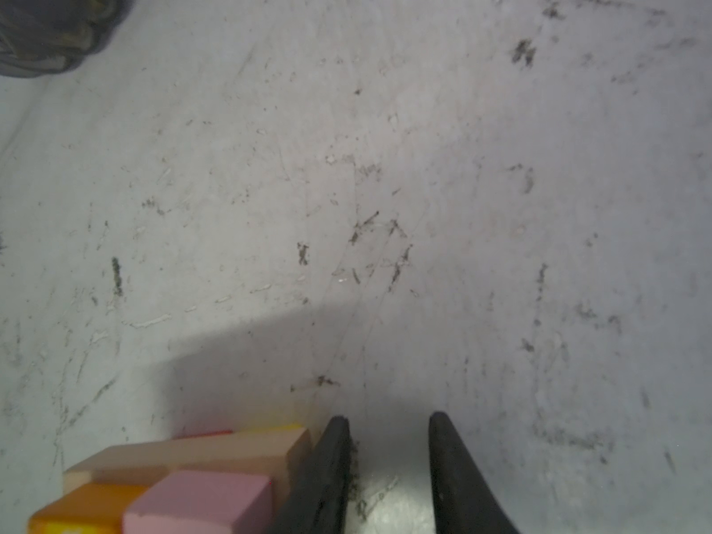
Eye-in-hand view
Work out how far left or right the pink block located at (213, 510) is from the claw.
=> Left by 3.7 centimeters.
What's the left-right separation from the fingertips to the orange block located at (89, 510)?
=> Left by 7.4 centimeters.
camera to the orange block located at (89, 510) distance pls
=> 7.6 centimeters.
